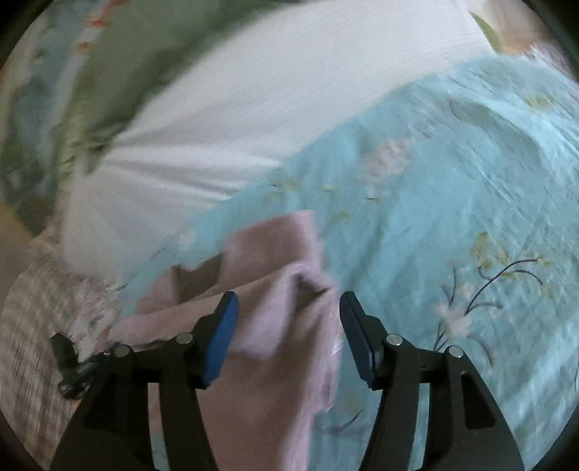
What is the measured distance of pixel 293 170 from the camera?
0.376m

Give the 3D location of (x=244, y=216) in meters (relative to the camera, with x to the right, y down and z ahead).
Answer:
(-0.074, -0.046, 0.390)

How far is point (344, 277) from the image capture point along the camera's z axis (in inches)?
8.08

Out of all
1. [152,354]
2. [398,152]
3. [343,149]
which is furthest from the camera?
[343,149]

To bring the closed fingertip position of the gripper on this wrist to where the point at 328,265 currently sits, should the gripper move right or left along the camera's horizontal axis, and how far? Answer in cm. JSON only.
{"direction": "right", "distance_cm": 4.2}

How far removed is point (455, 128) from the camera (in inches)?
7.69

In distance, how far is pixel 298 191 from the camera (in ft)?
1.093

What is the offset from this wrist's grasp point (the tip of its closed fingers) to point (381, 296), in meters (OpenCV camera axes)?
(0.080, 0.010, 0.043)

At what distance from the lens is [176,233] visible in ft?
1.579

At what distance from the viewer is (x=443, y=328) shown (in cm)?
12.5

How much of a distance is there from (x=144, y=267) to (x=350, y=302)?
0.642 m

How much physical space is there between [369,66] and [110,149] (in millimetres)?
555

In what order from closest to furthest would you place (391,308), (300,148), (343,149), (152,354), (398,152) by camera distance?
(152,354) < (391,308) < (398,152) < (343,149) < (300,148)

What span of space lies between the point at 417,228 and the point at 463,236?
47 mm

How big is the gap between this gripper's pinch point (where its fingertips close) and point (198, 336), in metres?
0.061

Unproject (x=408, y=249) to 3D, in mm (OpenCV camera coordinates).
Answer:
(109, 7, 178)

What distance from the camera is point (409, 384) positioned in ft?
0.169

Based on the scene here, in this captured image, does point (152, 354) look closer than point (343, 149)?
Yes

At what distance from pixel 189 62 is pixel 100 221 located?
0.442m

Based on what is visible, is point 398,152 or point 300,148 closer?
point 398,152

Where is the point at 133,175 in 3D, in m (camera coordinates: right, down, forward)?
(-0.325, -0.142, 0.378)

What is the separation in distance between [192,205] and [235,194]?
0.329 feet

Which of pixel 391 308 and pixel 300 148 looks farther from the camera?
pixel 300 148

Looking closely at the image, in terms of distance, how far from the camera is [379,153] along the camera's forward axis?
263 millimetres

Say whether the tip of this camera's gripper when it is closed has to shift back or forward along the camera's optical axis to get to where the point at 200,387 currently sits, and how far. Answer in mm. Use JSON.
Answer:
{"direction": "back", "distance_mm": 66}

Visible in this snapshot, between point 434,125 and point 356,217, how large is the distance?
0.182 m

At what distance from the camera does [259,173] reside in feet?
1.371
